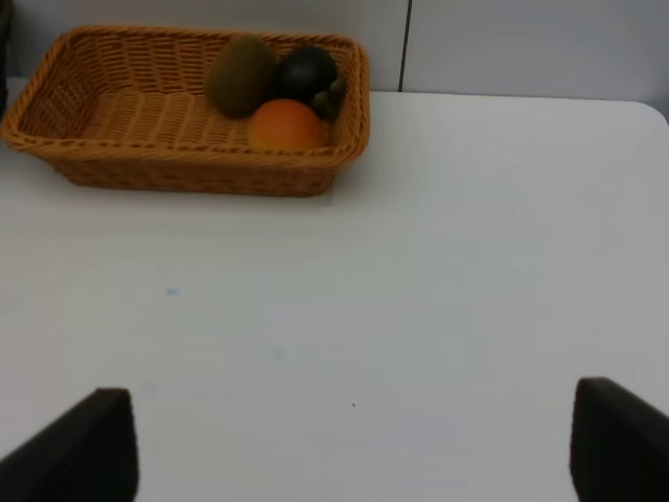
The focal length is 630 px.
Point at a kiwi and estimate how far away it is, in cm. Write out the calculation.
Pixel: (237, 83)
Opposite edges: (215, 107), (268, 46)
Size in the image = sqrt((268 - 215)^2 + (107 - 46)^2) = 81 px
Actual size: about 8.4 cm
Depth = focal length * actual size / size in the image = 630 * 8.4 / 81 = 65.3 cm
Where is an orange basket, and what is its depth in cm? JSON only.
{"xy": [115, 110], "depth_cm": 70.0}
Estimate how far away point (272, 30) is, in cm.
70.8
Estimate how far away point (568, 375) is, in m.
0.48
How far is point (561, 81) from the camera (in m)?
0.72
